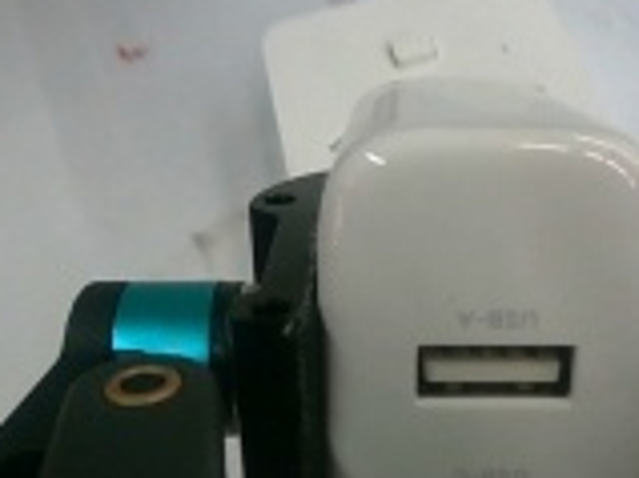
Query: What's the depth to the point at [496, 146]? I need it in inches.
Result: Estimated at 2.4 in.
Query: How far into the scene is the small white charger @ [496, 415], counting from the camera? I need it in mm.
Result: I'd estimate 63 mm.
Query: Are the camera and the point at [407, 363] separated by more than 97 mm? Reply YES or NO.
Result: NO
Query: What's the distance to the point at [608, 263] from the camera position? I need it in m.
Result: 0.061 m, roughly.
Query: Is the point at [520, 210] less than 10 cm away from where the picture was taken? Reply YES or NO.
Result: YES
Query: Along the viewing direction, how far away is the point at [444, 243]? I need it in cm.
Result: Estimated at 6.1 cm.
